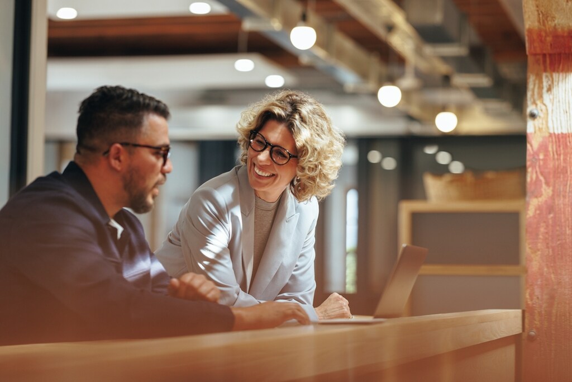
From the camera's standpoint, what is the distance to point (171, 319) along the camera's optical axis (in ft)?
4.25

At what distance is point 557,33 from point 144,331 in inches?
48.1

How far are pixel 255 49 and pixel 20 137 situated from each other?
5216 millimetres

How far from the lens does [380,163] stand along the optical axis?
352 inches

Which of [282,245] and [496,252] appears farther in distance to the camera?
[496,252]

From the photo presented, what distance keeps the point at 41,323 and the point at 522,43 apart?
22.5 ft

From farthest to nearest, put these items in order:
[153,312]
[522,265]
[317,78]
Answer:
[317,78] → [522,265] → [153,312]

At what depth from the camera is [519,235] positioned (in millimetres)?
4719

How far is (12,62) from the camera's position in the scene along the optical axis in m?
3.02

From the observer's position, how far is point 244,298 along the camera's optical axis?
1.95 metres

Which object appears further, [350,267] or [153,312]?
[350,267]

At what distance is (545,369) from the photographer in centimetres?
192

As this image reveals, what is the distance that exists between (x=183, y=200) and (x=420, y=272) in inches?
190

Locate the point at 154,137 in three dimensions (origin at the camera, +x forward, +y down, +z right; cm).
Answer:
(155, -11, -26)

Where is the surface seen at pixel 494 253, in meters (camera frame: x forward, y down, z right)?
(4.65, 0.37, 1.23)

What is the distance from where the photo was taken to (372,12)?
5.57 m

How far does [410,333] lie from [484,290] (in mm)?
3319

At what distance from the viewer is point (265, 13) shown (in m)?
4.94

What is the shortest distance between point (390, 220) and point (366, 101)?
1.38 meters

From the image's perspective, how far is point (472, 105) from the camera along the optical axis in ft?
28.7

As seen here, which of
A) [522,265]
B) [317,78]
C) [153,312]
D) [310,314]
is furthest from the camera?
[317,78]

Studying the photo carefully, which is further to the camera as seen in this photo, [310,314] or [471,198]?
[471,198]

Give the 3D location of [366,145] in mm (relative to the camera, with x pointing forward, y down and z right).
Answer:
(8953, -522, 920)
